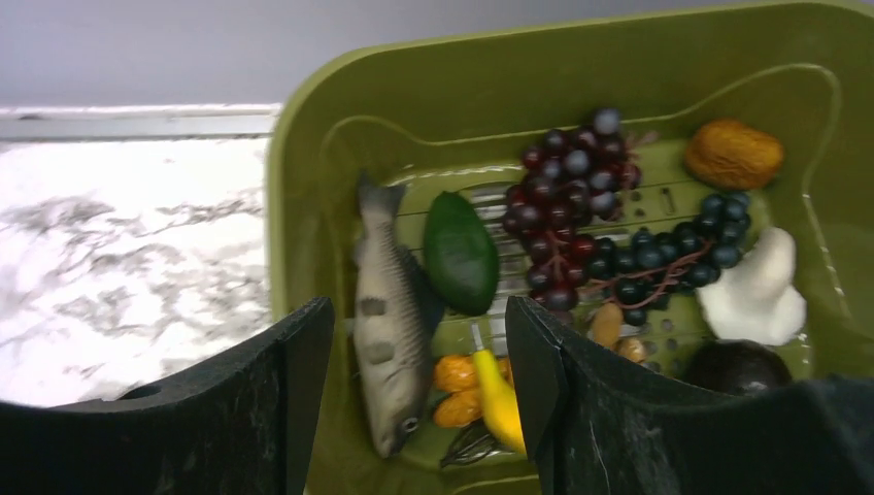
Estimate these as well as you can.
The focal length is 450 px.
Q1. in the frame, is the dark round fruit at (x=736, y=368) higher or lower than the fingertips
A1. Lower

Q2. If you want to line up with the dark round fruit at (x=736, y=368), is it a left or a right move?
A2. Right

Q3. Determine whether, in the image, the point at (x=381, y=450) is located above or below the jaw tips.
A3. Below

